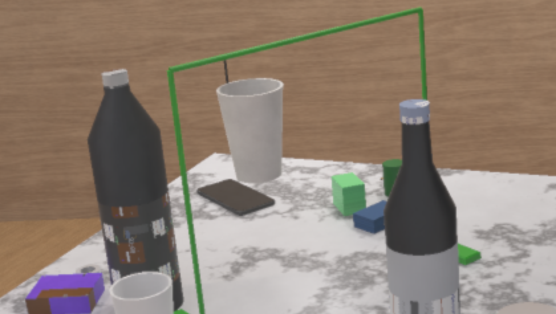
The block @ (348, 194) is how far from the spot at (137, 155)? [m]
0.419 m.
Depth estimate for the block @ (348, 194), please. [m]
1.511 m.
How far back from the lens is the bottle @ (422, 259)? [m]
1.018 m.
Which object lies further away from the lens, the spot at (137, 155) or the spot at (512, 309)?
The spot at (137, 155).
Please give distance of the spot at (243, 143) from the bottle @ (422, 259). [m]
0.235 m.
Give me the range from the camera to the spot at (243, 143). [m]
1.100 m.
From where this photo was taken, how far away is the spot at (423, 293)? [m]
1.031 m.
